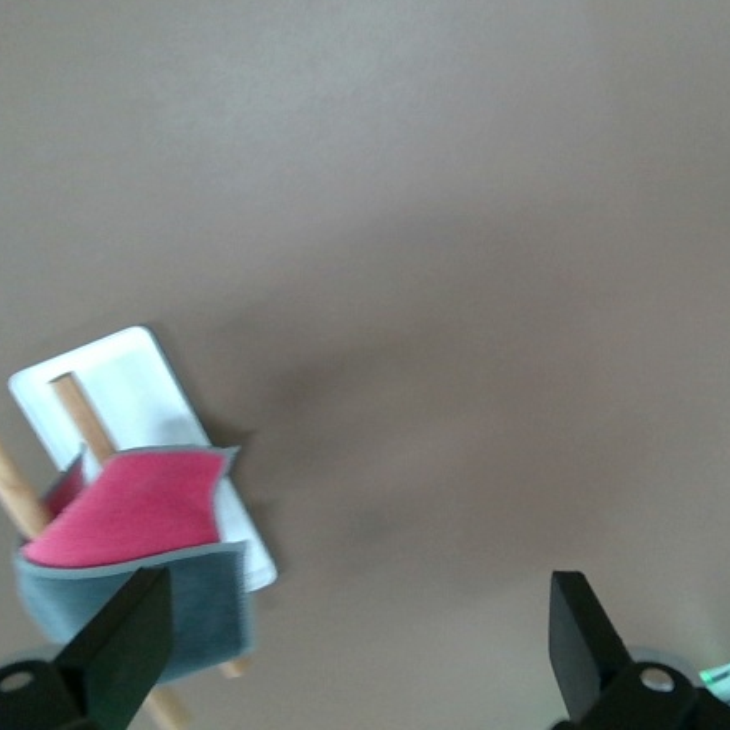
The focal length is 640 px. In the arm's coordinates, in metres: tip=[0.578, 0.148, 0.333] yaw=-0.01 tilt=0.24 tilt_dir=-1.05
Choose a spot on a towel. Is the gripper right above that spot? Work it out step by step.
Towel: pixel (134, 509)
Spot straight below the gripper: (335, 292)
Offset right in the image ≈ -0.123 m
Offset up in the image ≈ -0.090 m
Image right, in the arm's axes = (cos(yaw), sin(yaw)) = (cos(-0.01), sin(-0.01)) = (1.000, -0.010)
Image up, in the arm's axes = (-sin(yaw), cos(yaw)) = (0.010, 1.000)
Move = offset right × image right + offset up × image up = -0.123 × (1.000, -0.010) + (-0.090) × (0.010, 1.000) = (-0.124, -0.089) m
New position = tip + move = (0.578, 0.148) + (-0.124, -0.089) = (0.454, 0.059) m
Length of the move = √((-0.124)² + (-0.089)²) = 0.153 m
Lined up (within 0.02 m)? 0.153 ≥ 0.02, so no
